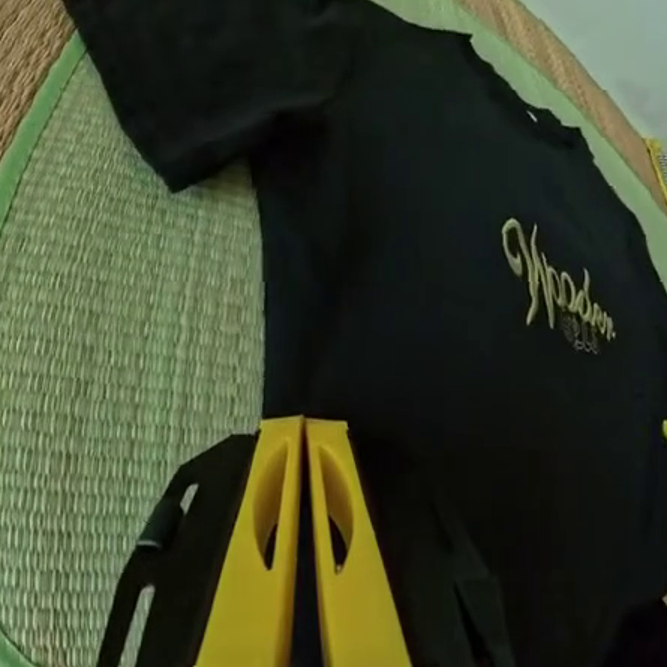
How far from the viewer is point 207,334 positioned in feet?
0.592

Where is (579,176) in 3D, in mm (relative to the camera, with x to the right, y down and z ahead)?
(313, -218, 490)

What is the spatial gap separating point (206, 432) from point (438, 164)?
0.266 meters

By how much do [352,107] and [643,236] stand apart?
0.574m

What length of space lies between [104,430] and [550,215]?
1.429 ft

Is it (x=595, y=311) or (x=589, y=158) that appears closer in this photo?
(x=595, y=311)

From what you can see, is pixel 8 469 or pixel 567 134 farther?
pixel 567 134

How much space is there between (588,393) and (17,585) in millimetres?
437

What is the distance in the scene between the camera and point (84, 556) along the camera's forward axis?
0.126 meters

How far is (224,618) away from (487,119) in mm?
461

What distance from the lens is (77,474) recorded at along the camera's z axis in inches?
5.33

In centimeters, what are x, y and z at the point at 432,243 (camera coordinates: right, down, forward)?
(6.6, -6.2, 28.4)

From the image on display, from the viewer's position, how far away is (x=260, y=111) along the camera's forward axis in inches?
9.12

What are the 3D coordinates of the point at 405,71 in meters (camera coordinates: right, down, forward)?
(0.063, -0.232, 0.340)

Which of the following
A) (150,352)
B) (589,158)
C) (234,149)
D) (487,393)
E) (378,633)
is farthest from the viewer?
(589,158)

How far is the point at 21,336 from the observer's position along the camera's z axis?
0.141 meters

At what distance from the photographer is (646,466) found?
40.9 cm

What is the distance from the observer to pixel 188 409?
166 millimetres

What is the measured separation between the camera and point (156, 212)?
187mm

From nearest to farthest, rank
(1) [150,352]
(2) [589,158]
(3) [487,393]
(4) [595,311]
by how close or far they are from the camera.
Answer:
1. (1) [150,352]
2. (3) [487,393]
3. (4) [595,311]
4. (2) [589,158]

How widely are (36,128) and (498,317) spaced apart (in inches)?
12.15

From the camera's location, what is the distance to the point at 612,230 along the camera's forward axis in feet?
1.691

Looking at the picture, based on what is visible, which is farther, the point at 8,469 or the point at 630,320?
the point at 630,320
